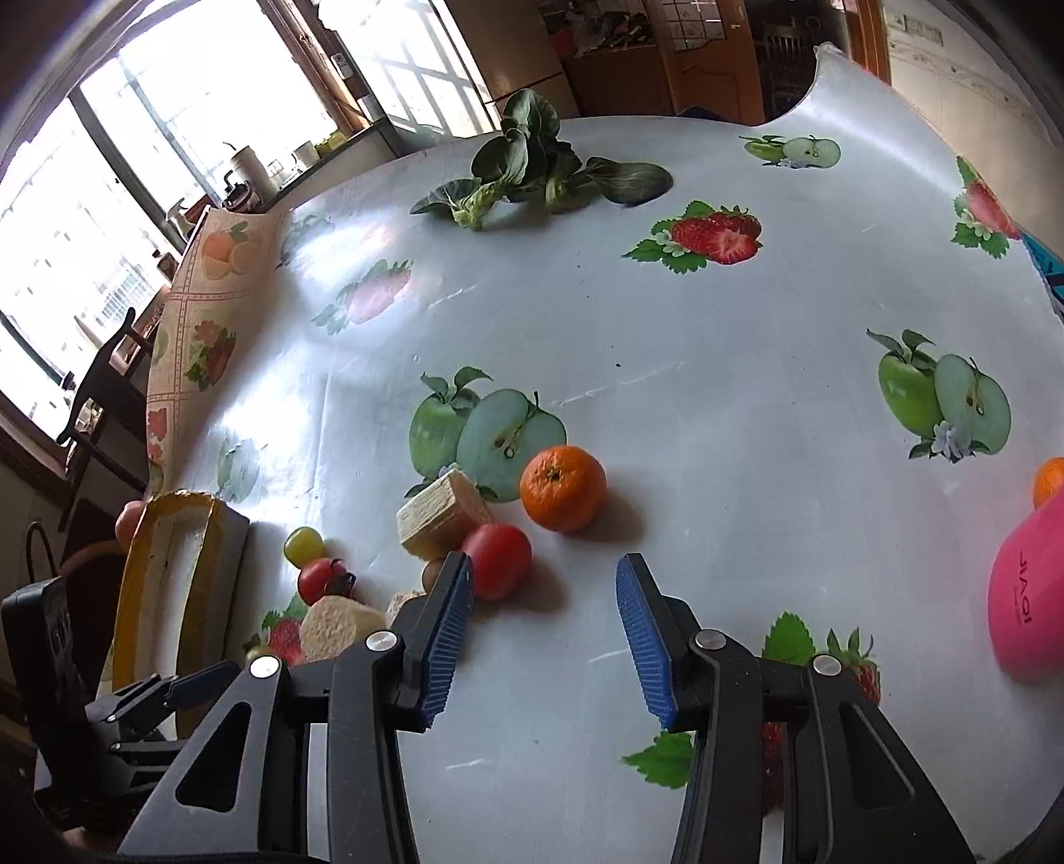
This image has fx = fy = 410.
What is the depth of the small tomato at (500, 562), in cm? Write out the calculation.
Real size ≈ 3.1 cm
Edge pixels: (487, 524), (511, 594)
Size in the image = sqrt((511 - 487)^2 + (594 - 524)^2) = 74 px
Distance = focal length * real size / size in the image = 410 * 3.1 / 74 = 17.2 cm
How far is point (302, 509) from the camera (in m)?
0.24
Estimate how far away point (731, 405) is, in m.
0.17
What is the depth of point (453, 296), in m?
0.26
